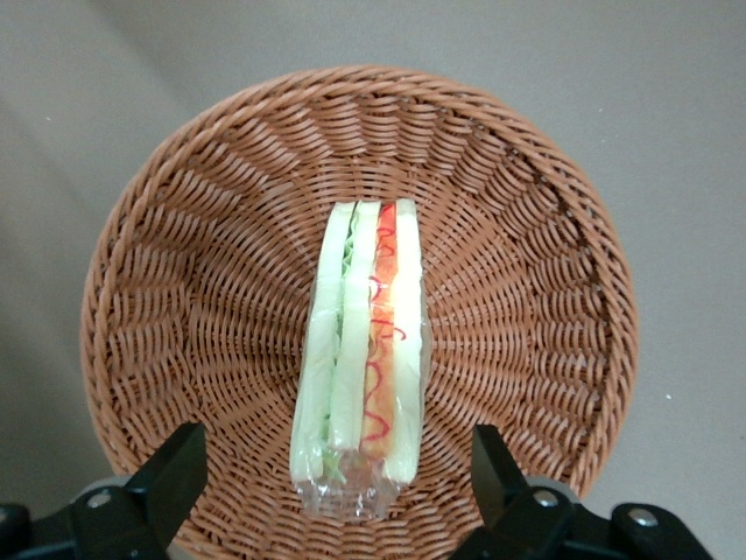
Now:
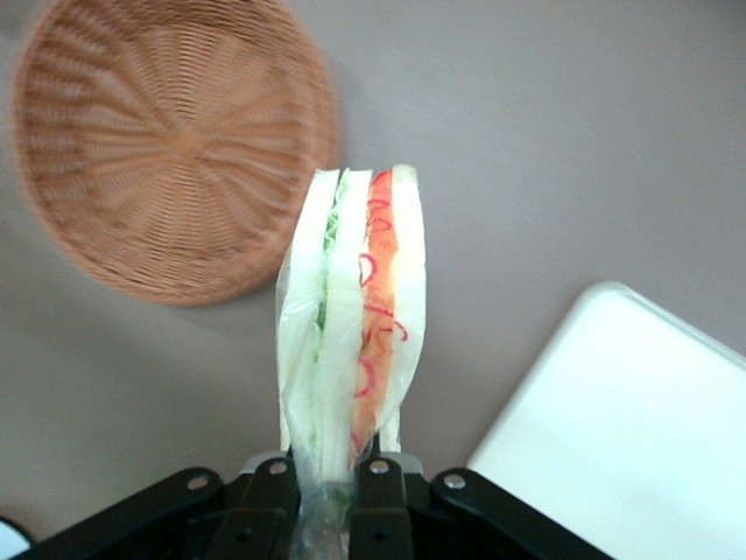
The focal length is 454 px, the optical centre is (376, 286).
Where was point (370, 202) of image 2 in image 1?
moved
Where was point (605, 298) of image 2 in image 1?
out of view
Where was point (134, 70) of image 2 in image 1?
[326, 205]
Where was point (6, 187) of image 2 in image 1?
[45, 276]
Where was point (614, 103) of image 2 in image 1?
out of view
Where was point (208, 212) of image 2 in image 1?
hidden
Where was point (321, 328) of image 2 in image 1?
moved
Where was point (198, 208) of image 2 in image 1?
hidden
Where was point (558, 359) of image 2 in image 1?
out of view
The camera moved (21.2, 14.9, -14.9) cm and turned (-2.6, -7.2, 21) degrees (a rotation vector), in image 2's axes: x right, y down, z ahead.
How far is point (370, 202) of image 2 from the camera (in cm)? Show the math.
In image 1: it moved, so can't triangulate
Depth ≈ 18.5 cm
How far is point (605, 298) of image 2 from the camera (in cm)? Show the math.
In image 1: out of view, so can't triangulate
Depth ≈ 44.3 cm
